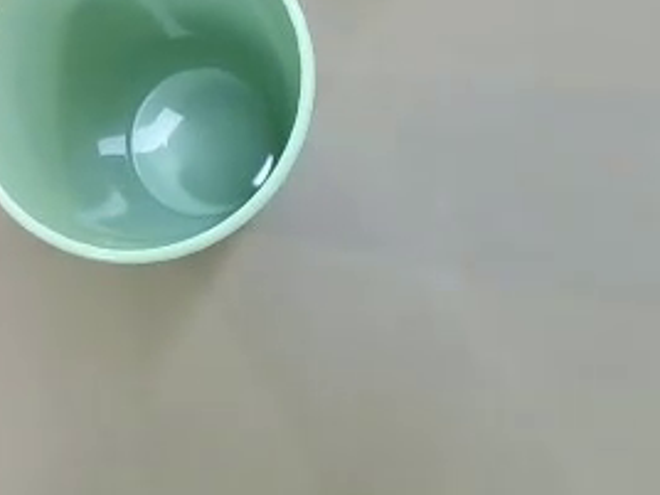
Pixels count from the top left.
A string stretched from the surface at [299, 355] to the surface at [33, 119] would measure 15.3 centimeters.
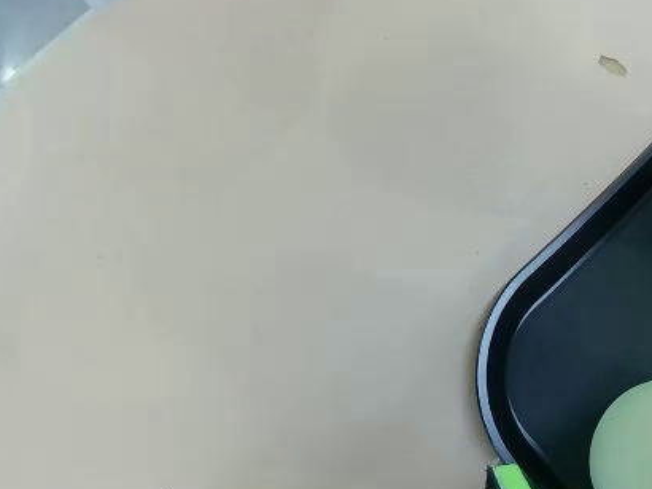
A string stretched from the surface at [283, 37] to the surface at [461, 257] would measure 13.7 centimeters.
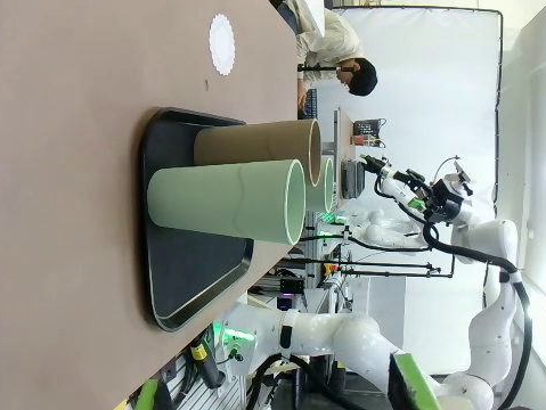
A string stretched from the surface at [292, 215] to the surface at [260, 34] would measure 50.6 centimeters.
